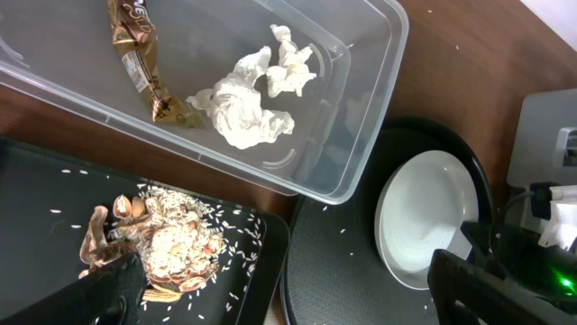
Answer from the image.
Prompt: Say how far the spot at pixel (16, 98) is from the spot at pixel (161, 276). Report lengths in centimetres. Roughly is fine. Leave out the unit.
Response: 19

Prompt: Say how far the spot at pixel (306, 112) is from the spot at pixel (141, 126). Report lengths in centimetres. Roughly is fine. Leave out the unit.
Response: 19

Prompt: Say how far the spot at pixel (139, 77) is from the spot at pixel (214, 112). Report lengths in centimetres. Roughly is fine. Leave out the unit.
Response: 7

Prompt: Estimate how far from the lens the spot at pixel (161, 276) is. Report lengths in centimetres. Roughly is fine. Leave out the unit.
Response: 27

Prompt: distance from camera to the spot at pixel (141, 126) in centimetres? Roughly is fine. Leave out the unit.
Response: 18

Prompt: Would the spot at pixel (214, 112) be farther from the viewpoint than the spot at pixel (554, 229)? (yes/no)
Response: no

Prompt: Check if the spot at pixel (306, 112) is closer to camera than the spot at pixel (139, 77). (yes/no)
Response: no

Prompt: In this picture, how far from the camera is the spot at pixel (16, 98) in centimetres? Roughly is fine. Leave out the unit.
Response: 23

